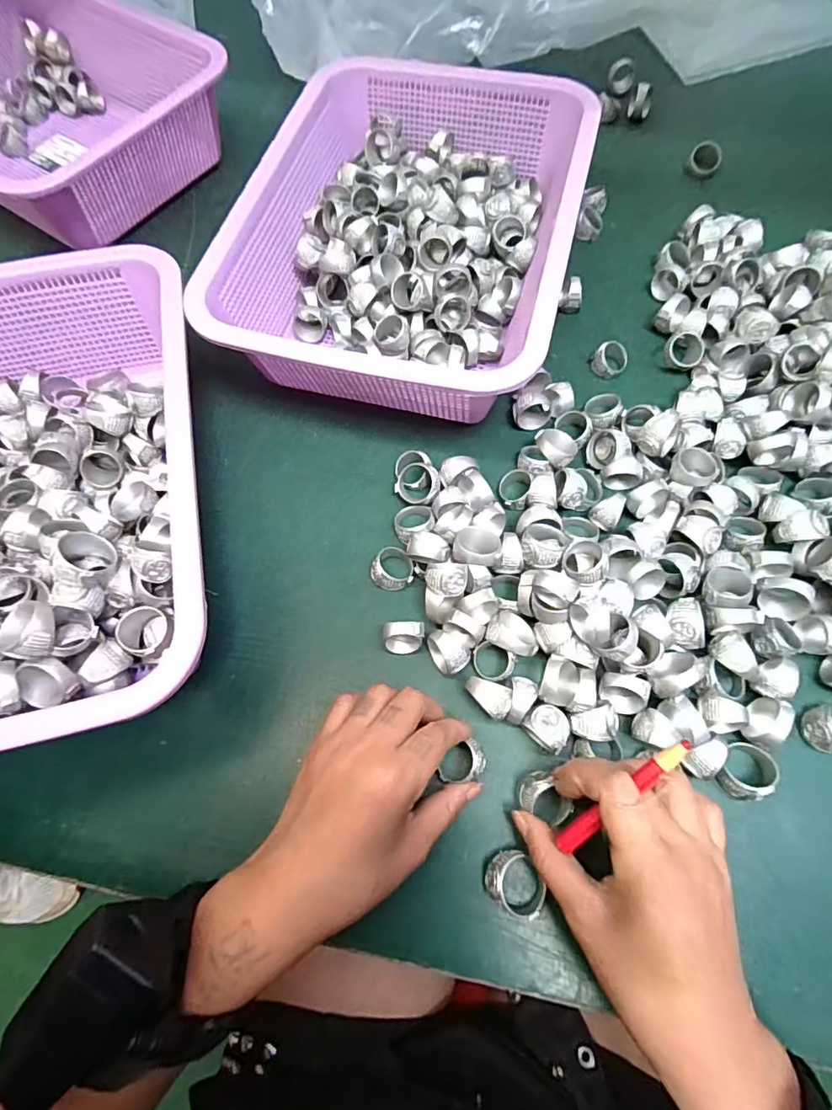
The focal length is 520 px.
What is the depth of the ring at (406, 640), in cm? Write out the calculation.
Edge pixels: (381, 637), (424, 637)
True size parallel to the image plane: about 2.5 cm
Size in pixels = 424 - 381 = 43 px
Depth = focal length * true size / size in pixels = 520 * 2.5 / 43 = 30.2 cm
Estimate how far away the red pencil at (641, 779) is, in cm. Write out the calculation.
Edge pixels: (558, 849), (688, 741)
True size parallel to the image plane: about 7.4 cm
Size in pixels = sqrt((688 - 558)^2 + (849 - 741)^2) = 169 px
Depth = focal length * true size / size in pixels = 520 * 7.4 / 169 = 22.8 cm
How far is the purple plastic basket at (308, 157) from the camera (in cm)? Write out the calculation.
Edge pixels: (190, 276), (547, 356)
True size parallel to the image plane: about 27.7 cm
Size in pixels = sqrt((547 - 190)^2 + (356 - 276)^2) = 366 px
Depth = focal length * true size / size in pixels = 520 * 27.7 / 366 = 39.4 cm
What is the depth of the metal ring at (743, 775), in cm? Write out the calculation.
Edge pixels: (715, 778), (779, 778)
True size parallel to the image plane: about 3.4 cm
Size in pixels = 779 - 715 = 64 px
Depth = focal length * true size / size in pixels = 520 * 3.4 / 64 = 27.6 cm
